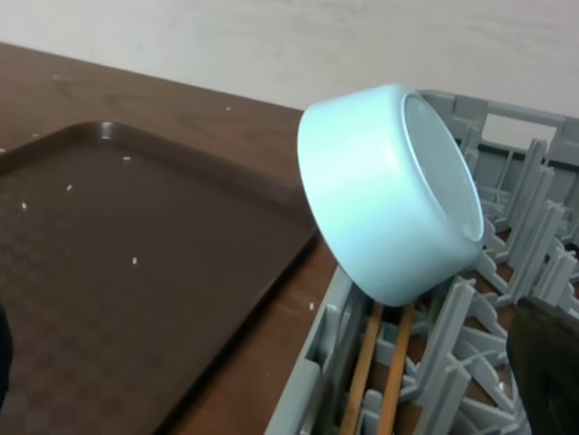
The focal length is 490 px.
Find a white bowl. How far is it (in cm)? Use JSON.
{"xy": [384, 173], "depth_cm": 21.1}
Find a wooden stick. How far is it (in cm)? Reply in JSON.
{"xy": [354, 397], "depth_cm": 25.4}
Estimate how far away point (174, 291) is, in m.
0.34
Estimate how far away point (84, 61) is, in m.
0.76
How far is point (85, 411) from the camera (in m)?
0.26
